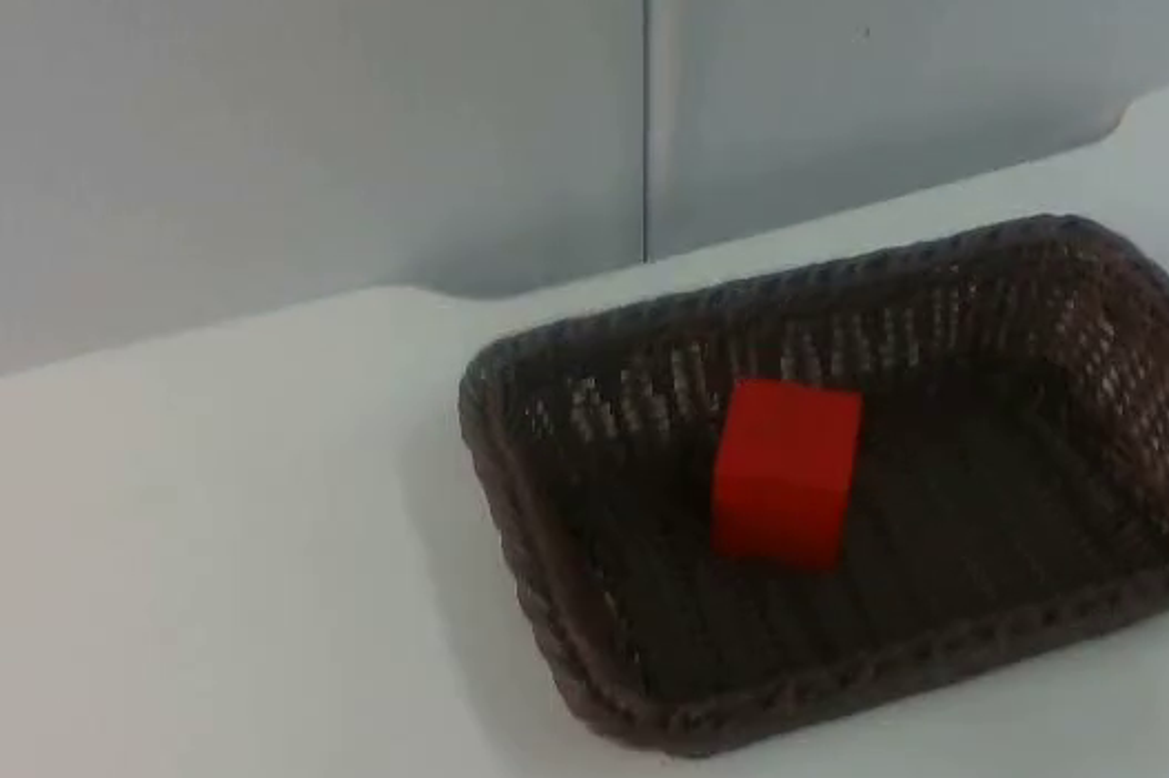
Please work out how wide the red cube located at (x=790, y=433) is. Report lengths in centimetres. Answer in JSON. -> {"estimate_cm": 5}
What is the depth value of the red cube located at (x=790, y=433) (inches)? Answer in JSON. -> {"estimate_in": 20}
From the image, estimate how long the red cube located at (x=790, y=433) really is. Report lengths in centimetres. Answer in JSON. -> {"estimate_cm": 7}
